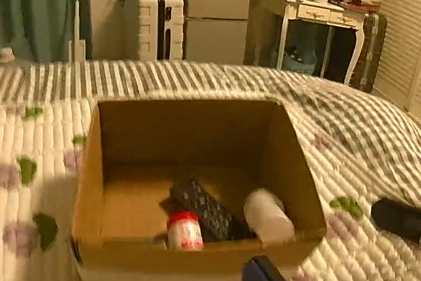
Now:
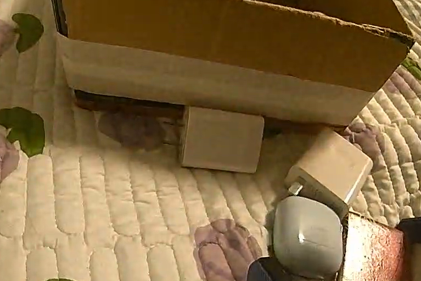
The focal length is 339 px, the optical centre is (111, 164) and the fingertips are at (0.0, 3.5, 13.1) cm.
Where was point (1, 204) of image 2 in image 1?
out of view
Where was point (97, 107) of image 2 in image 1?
out of view
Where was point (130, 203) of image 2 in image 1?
out of view
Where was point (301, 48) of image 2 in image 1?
[238, 261]
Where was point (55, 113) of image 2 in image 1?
out of view
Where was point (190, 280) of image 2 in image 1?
out of view
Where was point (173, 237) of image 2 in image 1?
out of view
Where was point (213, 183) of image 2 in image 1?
out of view
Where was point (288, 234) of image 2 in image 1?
out of view
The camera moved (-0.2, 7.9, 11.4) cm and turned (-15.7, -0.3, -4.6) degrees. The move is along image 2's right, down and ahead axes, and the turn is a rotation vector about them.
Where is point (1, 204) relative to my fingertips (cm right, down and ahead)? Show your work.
In image 1: out of view, so can't triangulate
Depth by eye ≈ 17.5 cm
Right of the camera ≈ -5.9 cm
Down from the camera ≈ 2.2 cm
From the fingertips = (right, down, depth) - fingertips = (-5.9, 2.2, 17.5) - (0.0, 3.5, 13.1) = (-5.9, -1.3, 4.4) cm
Would the fingertips close on that exact spot? no
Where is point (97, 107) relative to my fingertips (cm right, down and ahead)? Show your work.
In image 1: out of view, so can't triangulate
Depth by eye ≈ 23.3 cm
Right of the camera = (x - centre x) × depth / focal length = (97 - 111) × 23.3 / 339 = -1.0 cm
Down from the camera = (y - centre y) × depth / focal length = (107 - 164) × 23.3 / 339 = -3.9 cm
From the fingertips = (right, down, depth) - fingertips = (-1.0, -3.9, 23.3) - (0.0, 3.5, 13.1) = (-1.0, -7.4, 10.2) cm
Would the fingertips close on that exact spot? no
